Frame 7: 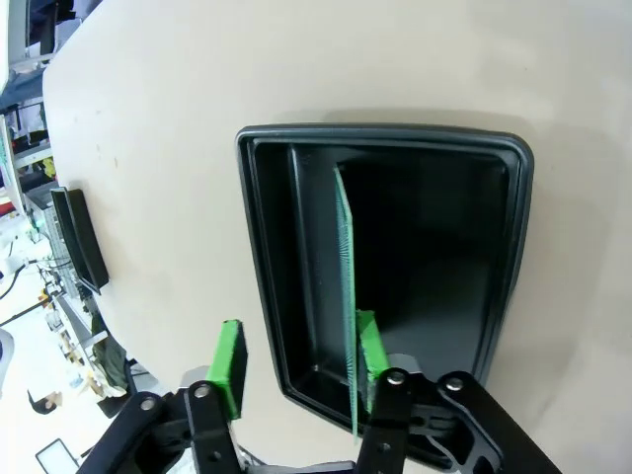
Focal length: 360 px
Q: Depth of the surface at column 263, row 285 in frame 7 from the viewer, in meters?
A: 0.21
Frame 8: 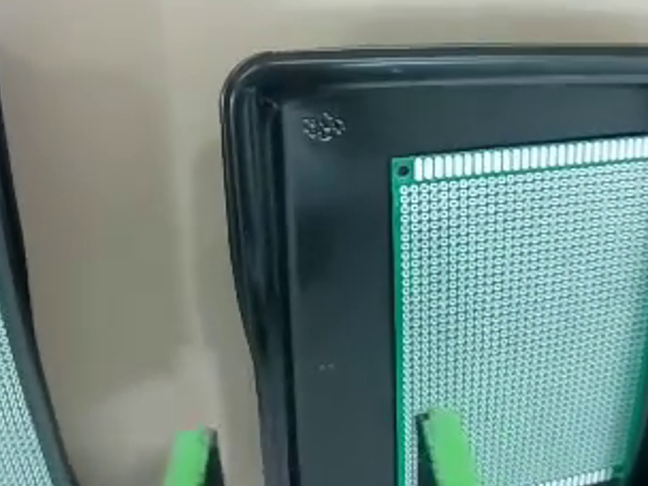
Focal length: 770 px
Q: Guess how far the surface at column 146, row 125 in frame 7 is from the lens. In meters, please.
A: 0.28
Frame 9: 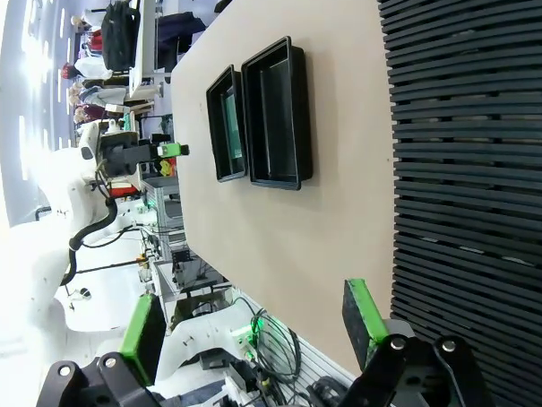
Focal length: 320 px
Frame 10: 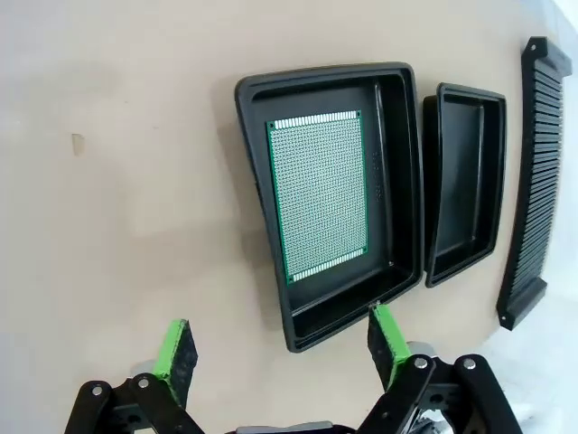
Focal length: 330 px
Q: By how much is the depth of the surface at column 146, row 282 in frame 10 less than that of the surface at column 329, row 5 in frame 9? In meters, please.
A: 0.13
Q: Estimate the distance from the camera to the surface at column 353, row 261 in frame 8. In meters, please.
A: 0.19
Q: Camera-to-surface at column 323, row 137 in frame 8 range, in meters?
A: 0.18
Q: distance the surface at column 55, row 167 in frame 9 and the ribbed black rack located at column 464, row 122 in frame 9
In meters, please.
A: 0.66
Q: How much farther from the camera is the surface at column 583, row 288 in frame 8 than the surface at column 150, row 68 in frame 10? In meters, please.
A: 0.05
